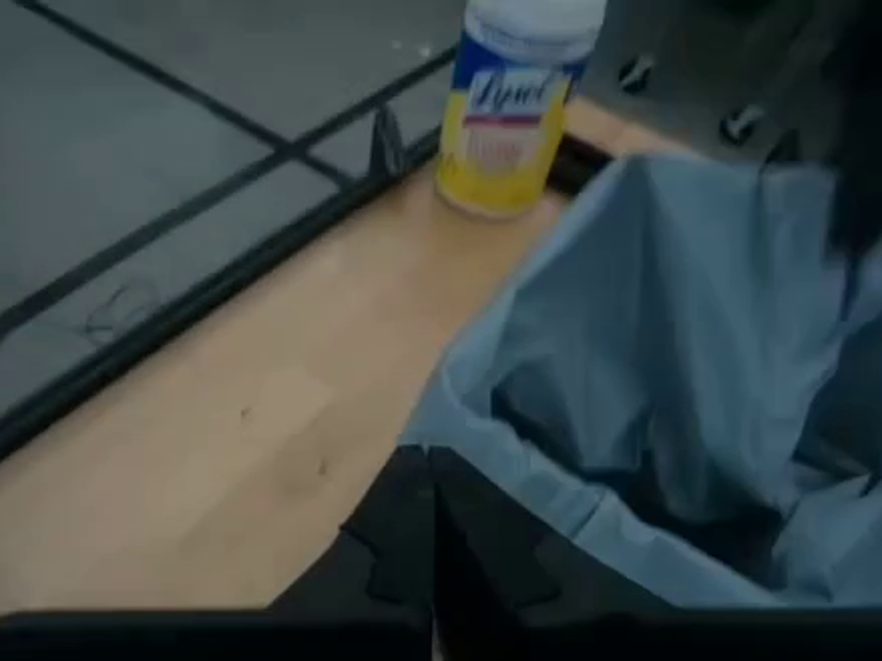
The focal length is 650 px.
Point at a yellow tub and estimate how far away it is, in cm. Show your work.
Pixel: (509, 101)
Opposite edges: (450, 89), (563, 112)
Size in the image = √((563 - 450)² + (112 - 89)²) = 115 px
Real size ≈ 9.8 cm
Distance from the camera = focal length × real size / size in the image = 650 × 9.8 / 115 = 55.4 cm
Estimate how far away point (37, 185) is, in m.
1.99
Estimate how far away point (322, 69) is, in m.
2.58
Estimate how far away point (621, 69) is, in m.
2.68
